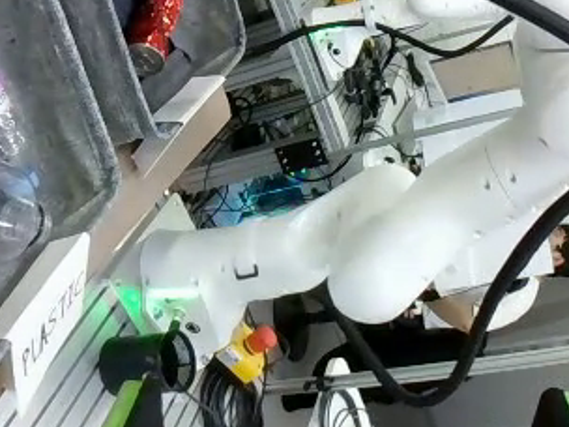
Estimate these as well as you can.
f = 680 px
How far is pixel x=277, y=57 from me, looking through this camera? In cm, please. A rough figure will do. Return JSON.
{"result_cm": 200}
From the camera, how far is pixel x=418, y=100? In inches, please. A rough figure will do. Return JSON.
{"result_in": 101}
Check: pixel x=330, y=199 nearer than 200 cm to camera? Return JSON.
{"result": true}
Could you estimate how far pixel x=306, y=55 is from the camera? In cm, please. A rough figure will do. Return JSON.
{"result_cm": 194}
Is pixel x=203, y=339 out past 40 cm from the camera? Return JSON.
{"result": true}
